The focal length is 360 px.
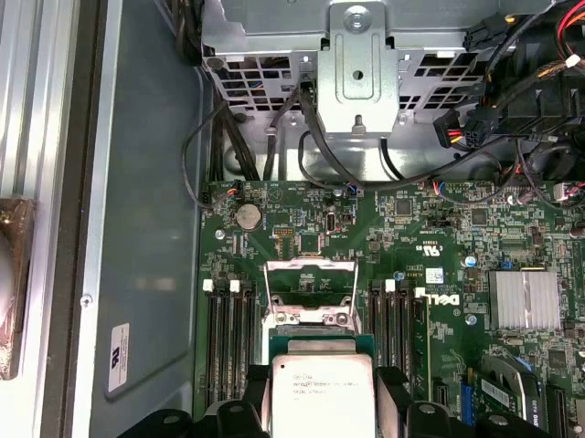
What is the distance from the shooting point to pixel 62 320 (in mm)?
140

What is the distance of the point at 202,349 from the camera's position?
0.925 ft

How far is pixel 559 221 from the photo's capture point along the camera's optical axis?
0.274m

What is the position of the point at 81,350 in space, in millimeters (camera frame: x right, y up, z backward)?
(-82, -49, -139)

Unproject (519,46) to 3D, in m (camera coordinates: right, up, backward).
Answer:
(0.136, 0.107, -0.214)

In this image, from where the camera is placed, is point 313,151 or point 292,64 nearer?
point 292,64

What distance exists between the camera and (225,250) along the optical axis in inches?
11.45

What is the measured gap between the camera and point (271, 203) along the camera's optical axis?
0.962ft

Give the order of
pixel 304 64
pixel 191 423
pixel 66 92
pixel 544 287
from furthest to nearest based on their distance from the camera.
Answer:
pixel 66 92
pixel 544 287
pixel 304 64
pixel 191 423

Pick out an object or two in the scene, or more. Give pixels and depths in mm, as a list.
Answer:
- cpu cover (309, 315): 273 mm

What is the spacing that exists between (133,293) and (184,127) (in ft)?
0.425

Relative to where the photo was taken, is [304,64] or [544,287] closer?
[304,64]

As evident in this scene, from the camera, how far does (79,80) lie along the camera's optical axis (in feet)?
0.498

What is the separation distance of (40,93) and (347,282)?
33.8 centimetres

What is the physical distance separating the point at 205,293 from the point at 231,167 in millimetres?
110

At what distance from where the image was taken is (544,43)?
0.694 feet

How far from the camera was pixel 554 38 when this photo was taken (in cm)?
19.7

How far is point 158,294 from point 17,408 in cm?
21.2
